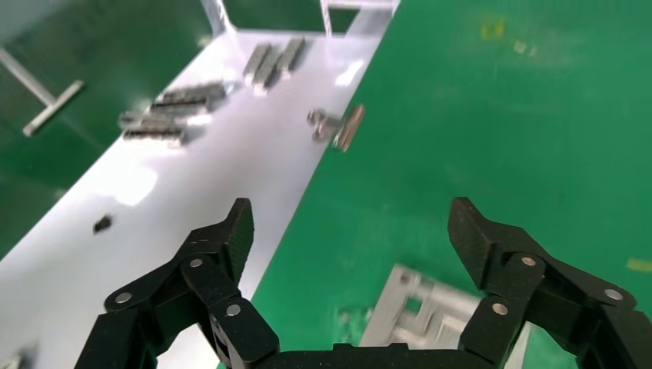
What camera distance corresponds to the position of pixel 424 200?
12.82 inches

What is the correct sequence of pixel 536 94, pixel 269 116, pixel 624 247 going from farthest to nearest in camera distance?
pixel 269 116 > pixel 536 94 > pixel 624 247

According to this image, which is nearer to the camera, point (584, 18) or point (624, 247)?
point (624, 247)

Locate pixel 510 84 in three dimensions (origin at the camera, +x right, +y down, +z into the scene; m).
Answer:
(0.218, -0.123, 0.394)

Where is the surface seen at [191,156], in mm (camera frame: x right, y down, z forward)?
(-220, -52, 543)

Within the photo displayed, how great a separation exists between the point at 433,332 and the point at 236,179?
34.3 cm

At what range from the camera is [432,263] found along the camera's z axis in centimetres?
29.1

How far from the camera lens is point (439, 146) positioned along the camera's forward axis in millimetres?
359

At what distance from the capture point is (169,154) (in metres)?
0.556

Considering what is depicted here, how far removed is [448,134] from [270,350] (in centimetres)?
33.9

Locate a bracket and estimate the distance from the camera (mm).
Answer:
(430, 315), 264 mm

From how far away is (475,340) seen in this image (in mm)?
77

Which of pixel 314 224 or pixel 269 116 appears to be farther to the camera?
pixel 269 116

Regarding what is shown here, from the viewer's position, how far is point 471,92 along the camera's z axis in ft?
1.300

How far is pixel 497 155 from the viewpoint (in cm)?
34.0

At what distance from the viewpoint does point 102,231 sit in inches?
18.99

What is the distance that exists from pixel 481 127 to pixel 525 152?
0.171 ft

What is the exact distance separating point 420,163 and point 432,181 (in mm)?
25
